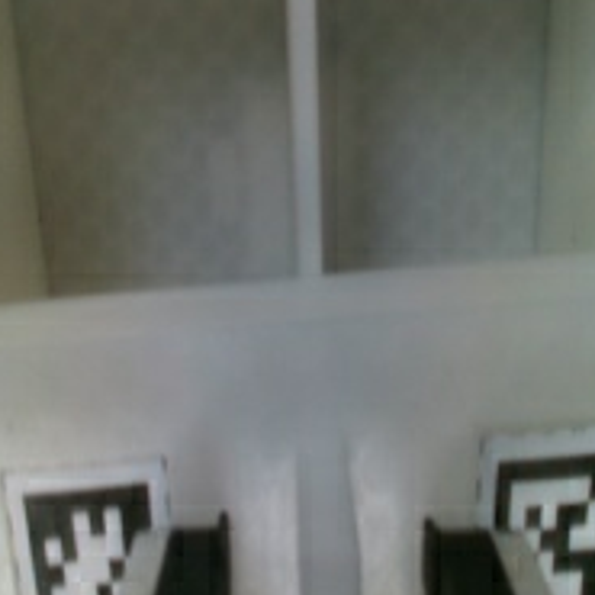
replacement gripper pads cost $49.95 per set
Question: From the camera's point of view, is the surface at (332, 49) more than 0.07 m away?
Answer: Yes

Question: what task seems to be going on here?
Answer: it's not clear, but a gripper seems to be held up close to a divided compartment.

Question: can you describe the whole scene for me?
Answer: two greyish compartments split by a thin pale divider fill the top of the view, with a wide pale panel in front of them. at the bottom there are dark gripper tips and a black-and-white patterned marker on each side. the whole image is quite blurry.

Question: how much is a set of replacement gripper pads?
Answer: a set costs $49.95.

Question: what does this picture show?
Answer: a blurry close-up of a pale surface with two open, empty-looking compartments behind it and black-and-white square markers near the bottom corners.

